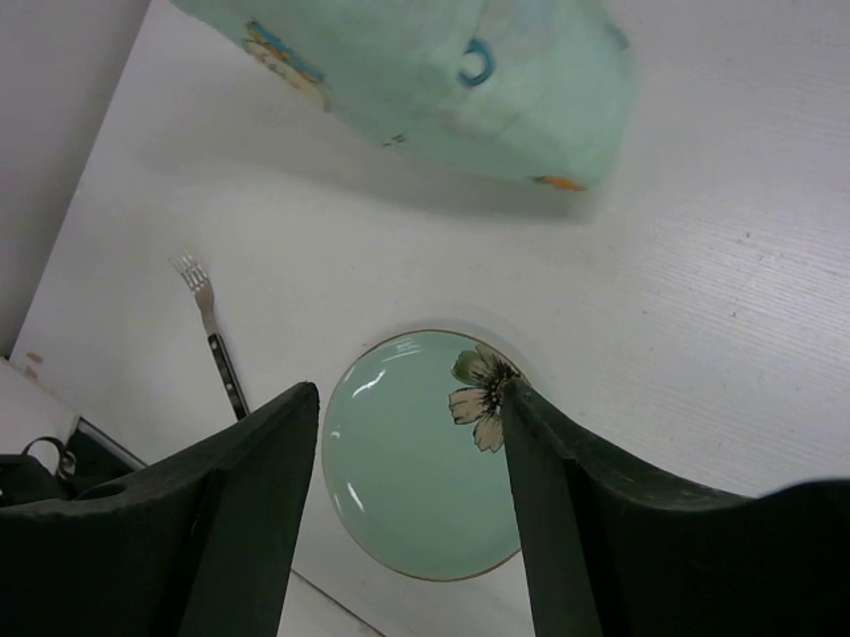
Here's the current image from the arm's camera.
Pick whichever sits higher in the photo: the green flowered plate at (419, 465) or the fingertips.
the fingertips
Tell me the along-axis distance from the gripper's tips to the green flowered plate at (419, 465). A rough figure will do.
111 mm
